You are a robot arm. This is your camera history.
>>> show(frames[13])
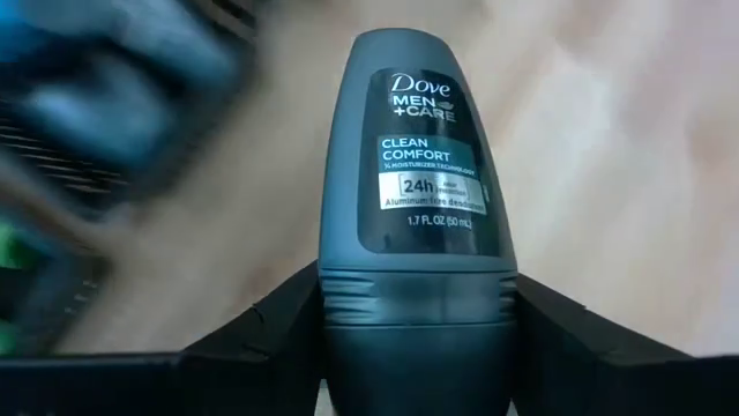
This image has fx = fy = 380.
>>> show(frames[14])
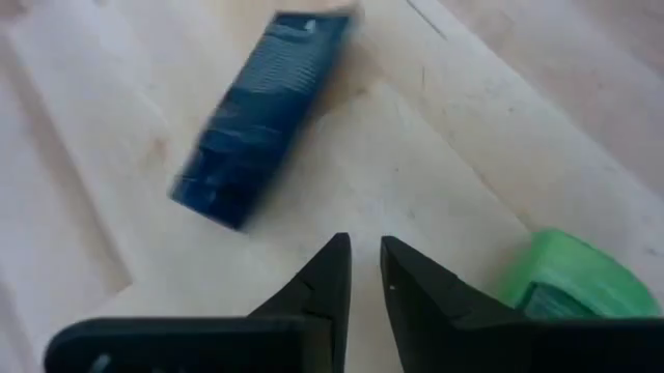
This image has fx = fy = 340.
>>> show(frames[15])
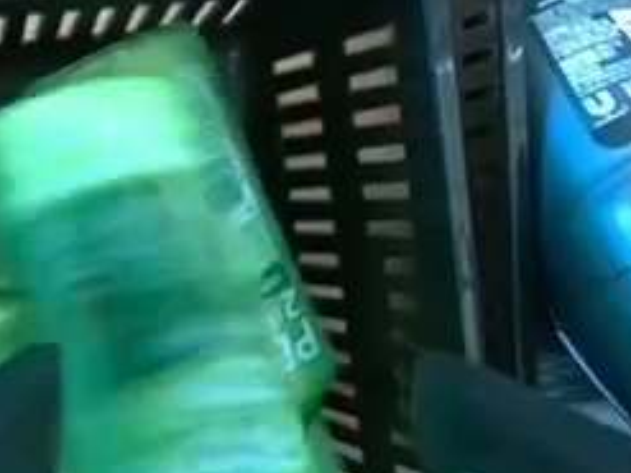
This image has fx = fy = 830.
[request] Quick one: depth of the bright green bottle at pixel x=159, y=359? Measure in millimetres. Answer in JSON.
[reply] {"estimate_mm": 141}
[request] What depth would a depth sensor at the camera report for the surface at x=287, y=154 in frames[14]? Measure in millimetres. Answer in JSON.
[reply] {"estimate_mm": 138}
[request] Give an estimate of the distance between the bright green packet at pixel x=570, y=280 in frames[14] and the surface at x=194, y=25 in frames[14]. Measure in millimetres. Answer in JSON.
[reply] {"estimate_mm": 184}
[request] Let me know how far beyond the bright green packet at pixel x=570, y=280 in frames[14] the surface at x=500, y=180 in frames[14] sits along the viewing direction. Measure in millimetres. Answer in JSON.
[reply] {"estimate_mm": 38}
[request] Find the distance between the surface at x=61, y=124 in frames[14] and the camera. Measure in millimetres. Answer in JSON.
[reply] {"estimate_mm": 149}
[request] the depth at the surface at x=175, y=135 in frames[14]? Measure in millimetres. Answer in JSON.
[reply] {"estimate_mm": 144}
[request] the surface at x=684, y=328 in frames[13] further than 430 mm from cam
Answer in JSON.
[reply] {"estimate": false}
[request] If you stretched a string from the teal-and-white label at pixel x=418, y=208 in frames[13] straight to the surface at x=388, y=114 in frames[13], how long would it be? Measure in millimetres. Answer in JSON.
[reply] {"estimate_mm": 24}
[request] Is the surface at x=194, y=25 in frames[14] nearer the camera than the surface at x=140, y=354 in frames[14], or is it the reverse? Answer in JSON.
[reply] {"estimate": "surface at x=140, y=354 in frames[14]"}
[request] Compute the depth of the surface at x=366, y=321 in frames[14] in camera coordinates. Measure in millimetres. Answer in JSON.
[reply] {"estimate_mm": 117}
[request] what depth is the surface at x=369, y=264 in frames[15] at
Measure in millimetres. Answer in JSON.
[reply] {"estimate_mm": 164}
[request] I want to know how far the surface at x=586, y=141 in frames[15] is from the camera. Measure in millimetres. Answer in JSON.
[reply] {"estimate_mm": 151}
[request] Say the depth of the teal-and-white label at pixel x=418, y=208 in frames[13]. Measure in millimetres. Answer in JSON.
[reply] {"estimate_mm": 75}
